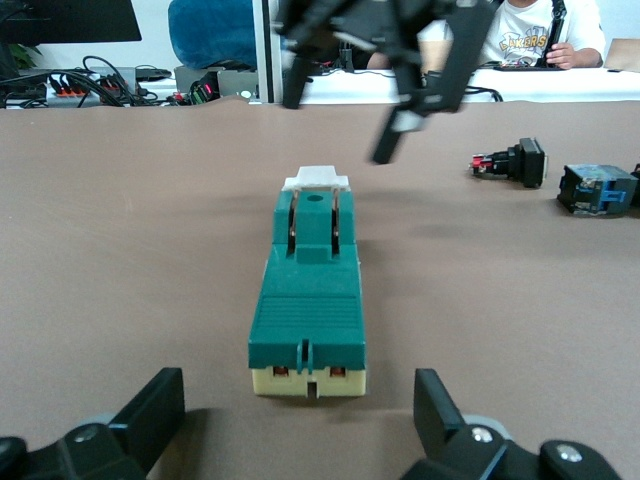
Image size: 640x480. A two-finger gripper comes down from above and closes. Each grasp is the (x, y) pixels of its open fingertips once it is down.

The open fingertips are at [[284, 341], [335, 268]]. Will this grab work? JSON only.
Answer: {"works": false, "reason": "too_narrow"}

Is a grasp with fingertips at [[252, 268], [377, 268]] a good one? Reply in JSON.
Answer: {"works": true}

